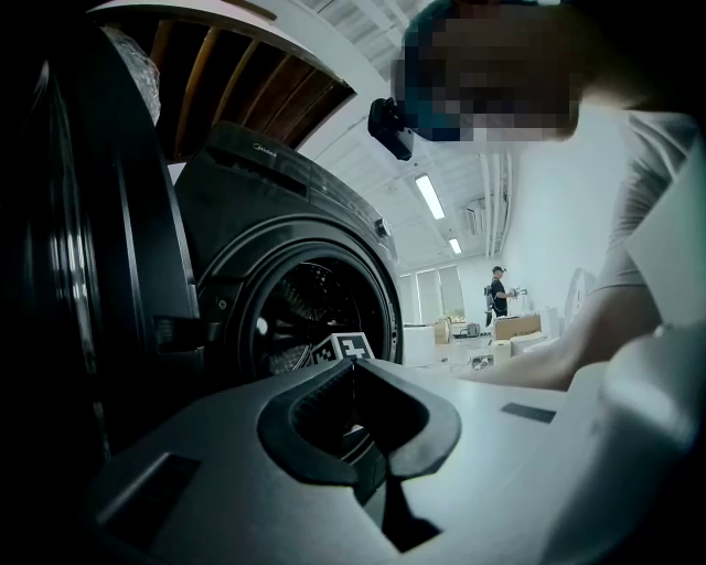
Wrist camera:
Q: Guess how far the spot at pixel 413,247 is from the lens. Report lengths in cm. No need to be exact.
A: Close to 484 centimeters.
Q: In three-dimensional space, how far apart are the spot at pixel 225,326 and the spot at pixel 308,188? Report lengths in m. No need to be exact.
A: They're about 0.27 meters apart.
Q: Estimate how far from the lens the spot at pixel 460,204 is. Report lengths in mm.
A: About 2824 millimeters from the camera.
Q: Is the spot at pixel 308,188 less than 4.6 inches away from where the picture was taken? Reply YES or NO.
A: NO
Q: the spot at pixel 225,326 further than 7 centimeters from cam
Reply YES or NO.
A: YES
